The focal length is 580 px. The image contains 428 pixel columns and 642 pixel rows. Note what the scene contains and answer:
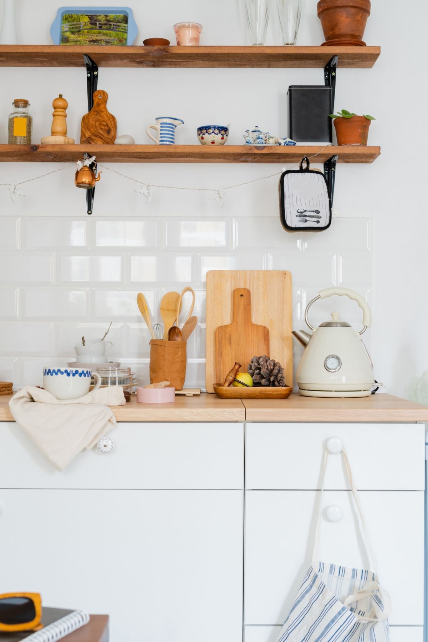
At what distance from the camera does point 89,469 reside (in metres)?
1.46

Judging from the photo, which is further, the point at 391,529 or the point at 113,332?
the point at 113,332

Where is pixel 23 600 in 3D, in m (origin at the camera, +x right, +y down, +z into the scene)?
(-0.23, 0.34, 0.71)

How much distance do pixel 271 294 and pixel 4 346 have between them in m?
0.94

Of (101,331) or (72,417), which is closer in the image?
(72,417)

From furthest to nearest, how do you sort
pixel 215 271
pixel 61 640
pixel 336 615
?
1. pixel 215 271
2. pixel 336 615
3. pixel 61 640

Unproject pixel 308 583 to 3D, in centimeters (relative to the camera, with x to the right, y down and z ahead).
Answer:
(23, 63, 139)

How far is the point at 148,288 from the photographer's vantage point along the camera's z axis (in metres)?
2.03

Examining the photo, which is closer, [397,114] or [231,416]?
[231,416]

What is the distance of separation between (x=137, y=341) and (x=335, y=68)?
3.79 feet

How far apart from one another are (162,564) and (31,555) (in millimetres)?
326

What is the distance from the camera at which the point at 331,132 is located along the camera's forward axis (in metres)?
1.98

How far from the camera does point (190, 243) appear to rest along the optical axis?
80.1 inches

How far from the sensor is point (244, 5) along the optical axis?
6.69 ft

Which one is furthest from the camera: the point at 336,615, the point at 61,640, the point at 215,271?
the point at 215,271

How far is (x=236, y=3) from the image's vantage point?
6.71 feet

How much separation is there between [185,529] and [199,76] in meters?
1.51

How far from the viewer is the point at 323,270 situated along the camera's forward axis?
80.0 inches

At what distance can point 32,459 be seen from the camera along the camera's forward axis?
1.46 meters

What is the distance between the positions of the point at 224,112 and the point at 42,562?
1544 mm

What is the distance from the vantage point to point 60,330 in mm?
2020

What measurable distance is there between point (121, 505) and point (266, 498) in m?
0.36

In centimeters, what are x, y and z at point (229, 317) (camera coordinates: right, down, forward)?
(5, -1, 197)
